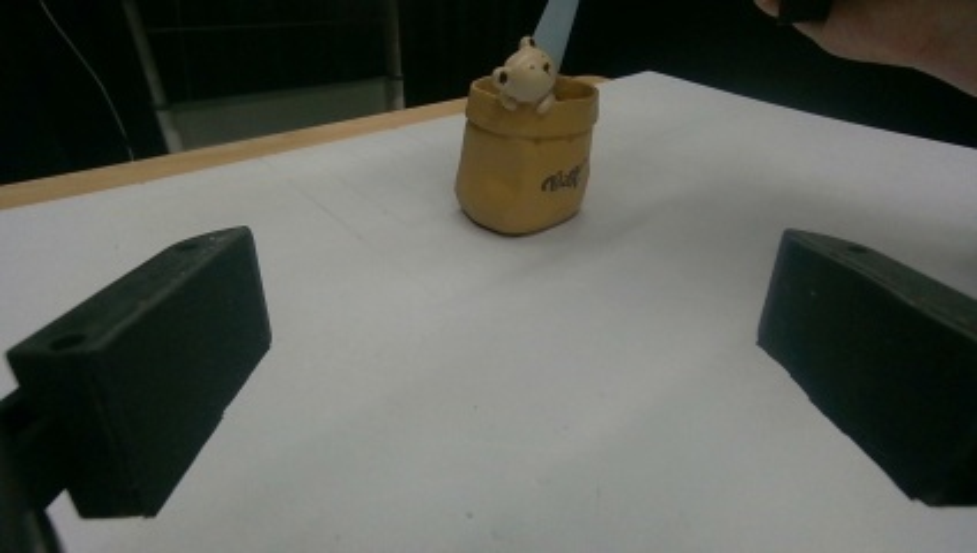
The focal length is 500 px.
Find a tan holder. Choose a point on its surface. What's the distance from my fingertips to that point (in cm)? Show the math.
Where the fingertips would meet: at (511, 255), depth ≈ 10.8 cm
Tan holder: at (524, 167), depth ≈ 27.3 cm
Forward = object depth - fingertip depth = 27.3 - 10.8 = 16.5 cm
Right of the fingertips ≈ 1.4 cm
Down from the fingertips ≈ -5.6 cm
Straight-line distance = √(forward² + right² + down²) = √(16.5² + 1.4² + (-5.6)²) = 17.5 cm
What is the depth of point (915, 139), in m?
0.484
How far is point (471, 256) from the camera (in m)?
0.279
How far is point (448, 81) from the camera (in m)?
2.048
